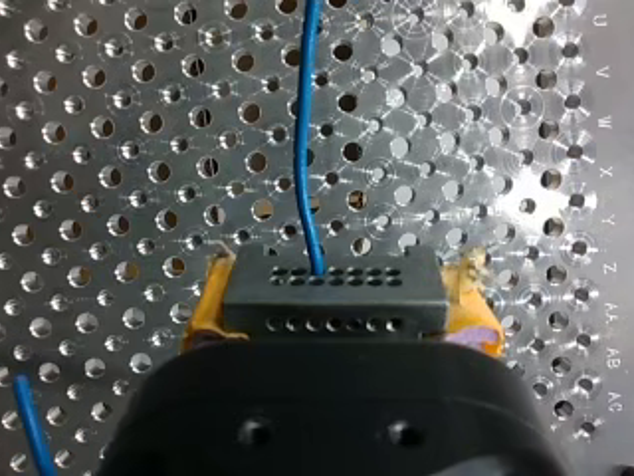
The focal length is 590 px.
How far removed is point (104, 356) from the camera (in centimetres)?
26.0

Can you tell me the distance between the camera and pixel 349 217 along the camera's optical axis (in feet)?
0.820

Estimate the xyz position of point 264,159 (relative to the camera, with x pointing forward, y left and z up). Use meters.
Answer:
(0.248, 0.022, 0.033)

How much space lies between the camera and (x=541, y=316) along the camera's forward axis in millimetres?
254

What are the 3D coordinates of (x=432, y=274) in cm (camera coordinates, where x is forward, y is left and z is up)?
(11.8, -2.3, -0.7)

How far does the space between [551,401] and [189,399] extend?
0.734 ft

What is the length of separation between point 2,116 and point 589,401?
276mm

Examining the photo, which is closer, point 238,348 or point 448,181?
point 238,348

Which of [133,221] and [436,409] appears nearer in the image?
[436,409]

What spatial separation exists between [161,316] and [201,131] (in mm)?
80

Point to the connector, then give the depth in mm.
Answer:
(331,296), 112 mm

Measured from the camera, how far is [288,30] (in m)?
0.240

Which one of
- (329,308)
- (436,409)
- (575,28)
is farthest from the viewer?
(575,28)

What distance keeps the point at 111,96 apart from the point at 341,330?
17.6 cm

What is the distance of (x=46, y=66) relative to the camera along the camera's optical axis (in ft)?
0.800

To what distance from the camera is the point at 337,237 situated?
251 mm

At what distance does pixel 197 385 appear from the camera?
7.9 centimetres

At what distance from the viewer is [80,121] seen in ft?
0.809
